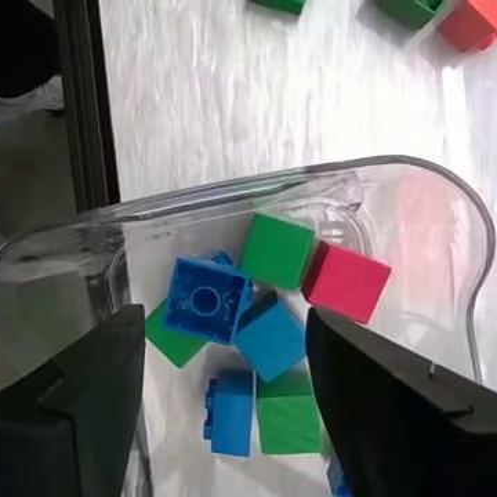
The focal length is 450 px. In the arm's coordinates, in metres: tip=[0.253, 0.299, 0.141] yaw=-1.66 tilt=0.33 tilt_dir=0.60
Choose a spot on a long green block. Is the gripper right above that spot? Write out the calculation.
Long green block: pixel (279, 242)
Where the gripper would land: (259, 266)
Error right in the picture ≈ 0.009 m
Error up in the picture ≈ 0.012 m
Picture right, in the arm's axes = (cos(yaw), sin(yaw)) = (cos(-1.66), sin(-1.66)) = (-0.089, -0.996)
Picture up, in the arm's axes = (-sin(yaw), cos(yaw)) = (0.996, -0.089)
Move = error right · picture right + error up · picture up = 0.009 · (-0.089, -0.996) + 0.012 · (0.996, -0.089) = (0.011, -0.010) m
Target = tip + move = (0.253, 0.299) + (0.011, -0.010) = (0.264, 0.289) m
Length of the move = √(0.011² + (-0.010)²) = 0.015 m
Lined up (within 0.02 m)? 0.015 < 0.02, so yes
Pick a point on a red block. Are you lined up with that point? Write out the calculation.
Red block: pixel (347, 276)
Where the gripper would land: (259, 266)
Error right in the picture ≈ 0.041 m
Error up in the picture ≈ -0.004 m
Picture right, in the arm's axes = (cos(yaw), sin(yaw)) = (cos(-1.66), sin(-1.66)) = (-0.089, -0.996)
Picture up, in the arm's axes = (-sin(yaw), cos(yaw)) = (0.996, -0.089)
Move = error right · picture right + error up · picture up = 0.041 · (-0.089, -0.996) + (-0.004) · (0.996, -0.089) = (-0.008, -0.040) m
Target = tip + move = (0.253, 0.299) + (-0.008, -0.040) = (0.245, 0.259) m
Length of the move = √((-0.008)² + (-0.040)²) = 0.041 m
Lined up (within 0.02 m)? 0.041 ≥ 0.02, so no
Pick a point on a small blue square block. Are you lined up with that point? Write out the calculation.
Small blue square block: pixel (231, 388)
Where the gripper would land: (259, 266)
Error right in the picture ≈ -0.013 m
Error up in the picture ≈ -0.064 m
Picture right, in the arm's axes = (cos(yaw), sin(yaw)) = (cos(-1.66), sin(-1.66)) = (-0.089, -0.996)
Picture up, in the arm's axes = (-sin(yaw), cos(yaw)) = (0.996, -0.089)
Move = error right · picture right + error up · picture up = -0.013 · (-0.089, -0.996) + (-0.064) · (0.996, -0.089) = (-0.063, 0.019) m
Target = tip + move = (0.253, 0.299) + (-0.063, 0.019) = (0.190, 0.318) m
Length of the move = √((-0.063)² + 0.019²) = 0.066 m
Lined up (within 0.02 m)? 0.066 ≥ 0.02, so no
